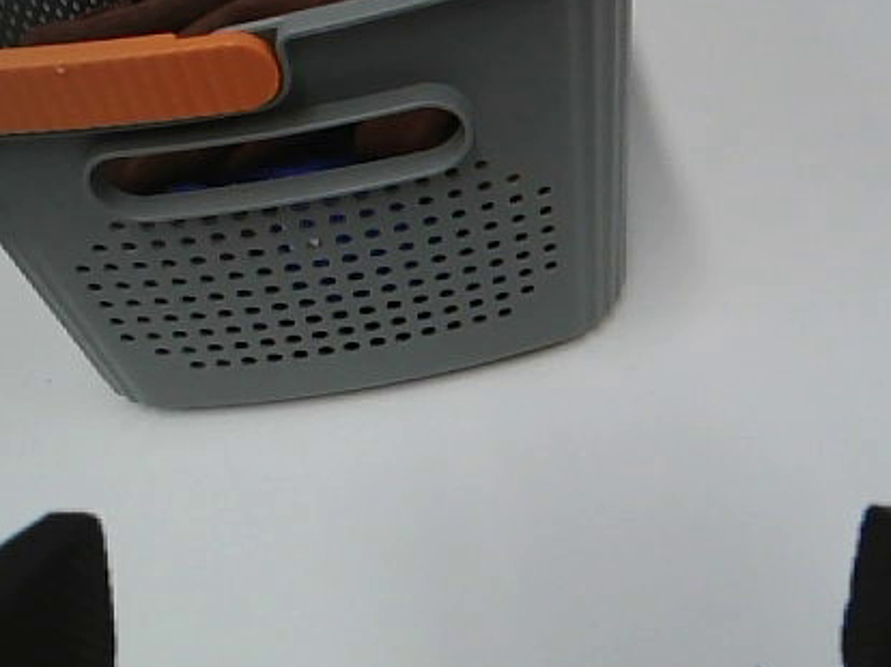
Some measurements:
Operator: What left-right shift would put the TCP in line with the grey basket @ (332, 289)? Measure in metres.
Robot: Left by 0.049 metres
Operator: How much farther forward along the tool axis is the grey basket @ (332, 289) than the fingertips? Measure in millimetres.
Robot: 263 millimetres
